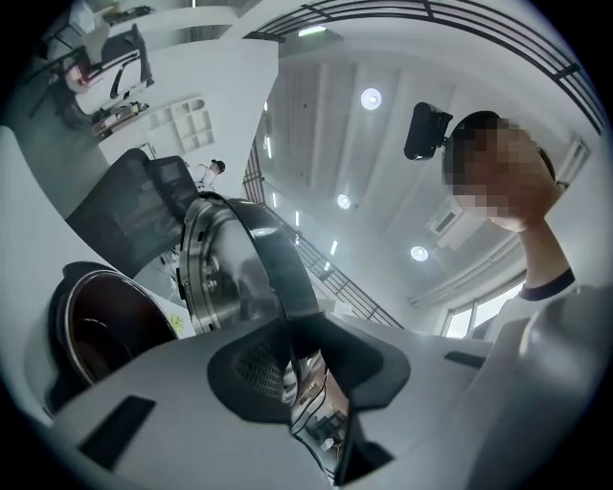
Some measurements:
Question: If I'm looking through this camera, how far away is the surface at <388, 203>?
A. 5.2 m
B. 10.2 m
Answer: A

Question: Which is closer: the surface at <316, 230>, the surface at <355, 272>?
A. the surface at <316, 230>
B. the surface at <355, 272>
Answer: B

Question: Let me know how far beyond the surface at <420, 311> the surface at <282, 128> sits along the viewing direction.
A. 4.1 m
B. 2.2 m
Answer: B

